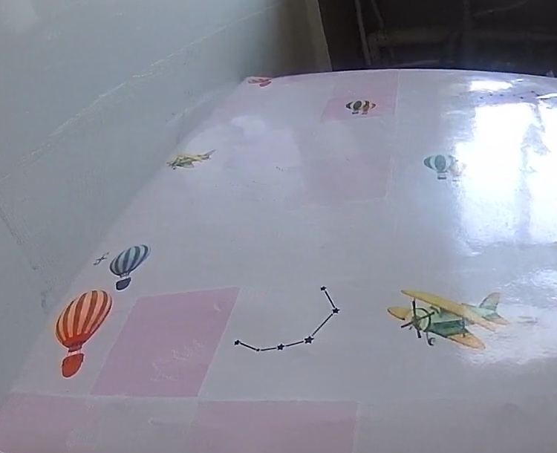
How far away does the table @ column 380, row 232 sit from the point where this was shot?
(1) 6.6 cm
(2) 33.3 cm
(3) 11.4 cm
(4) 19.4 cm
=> 2
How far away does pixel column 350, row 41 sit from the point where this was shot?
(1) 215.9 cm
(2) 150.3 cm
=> 2
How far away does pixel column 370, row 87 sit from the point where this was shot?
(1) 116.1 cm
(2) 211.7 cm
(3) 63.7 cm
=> 3
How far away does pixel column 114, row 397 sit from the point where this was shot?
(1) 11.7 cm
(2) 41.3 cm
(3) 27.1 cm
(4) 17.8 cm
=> 3
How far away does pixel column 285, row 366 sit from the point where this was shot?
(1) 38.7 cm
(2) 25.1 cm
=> 2
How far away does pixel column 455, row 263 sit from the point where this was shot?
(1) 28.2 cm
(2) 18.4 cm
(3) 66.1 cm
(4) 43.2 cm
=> 1
